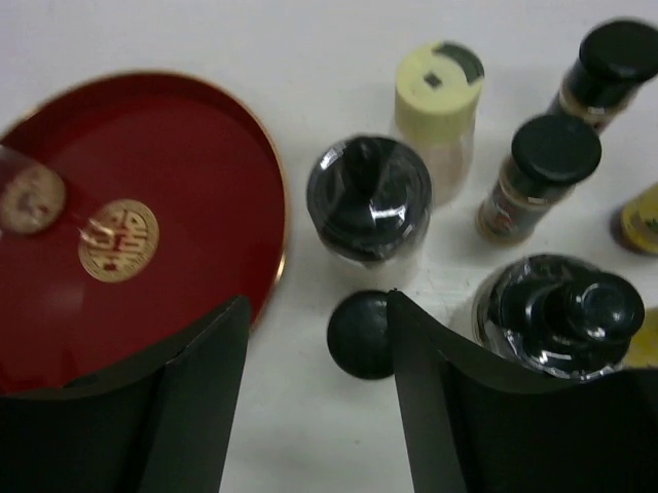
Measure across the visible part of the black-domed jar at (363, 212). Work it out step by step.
Actual size ≈ 5.8 cm
Edges: (308, 212), (429, 212)
Size in the image = 429 - 308 = 121 px
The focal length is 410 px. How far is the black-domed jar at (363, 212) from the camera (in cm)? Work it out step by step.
Distance = focal length * actual size / size in the image = 410 * 5.8 / 121 = 19.7 cm
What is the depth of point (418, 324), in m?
0.11
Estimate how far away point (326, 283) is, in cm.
29.8
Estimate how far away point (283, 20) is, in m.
0.38
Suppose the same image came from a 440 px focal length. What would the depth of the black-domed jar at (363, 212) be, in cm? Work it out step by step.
Distance = focal length * actual size / size in the image = 440 * 5.8 / 121 = 21.1 cm
